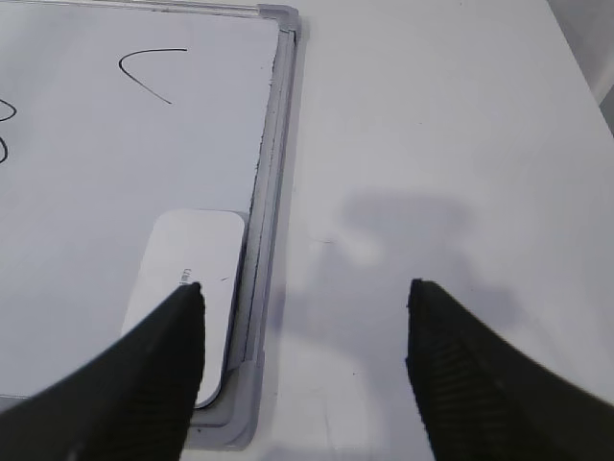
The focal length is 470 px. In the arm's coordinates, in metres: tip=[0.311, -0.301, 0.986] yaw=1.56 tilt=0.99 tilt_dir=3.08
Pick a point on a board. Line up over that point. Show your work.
Board: pixel (213, 125)
Going straight down, the gripper lands at: (277, 430)
Offset right in the picture: about -0.061 m
Offset up in the picture: about 0.256 m
Picture right, in the arm's axes = (cos(yaw), sin(yaw)) = (cos(1.56), sin(1.56)) = (0.011, 1.000)
Picture up, in the arm's axes = (-sin(yaw), cos(yaw)) = (-1.000, 0.011)
Move = offset right * picture right + offset up * picture up = -0.061 * (0.011, 1.000) + 0.256 * (-1.000, 0.011) = (-0.257, -0.058) m
Goal = tip + move = (0.311, -0.301) + (-0.257, -0.058) = (0.054, -0.359) m
Length of the move = sqrt((-0.257)^2 + (-0.058)^2) = 0.263 m
Lined up to begin with (within 0.02 m)? 0.263 >= 0.02, so no
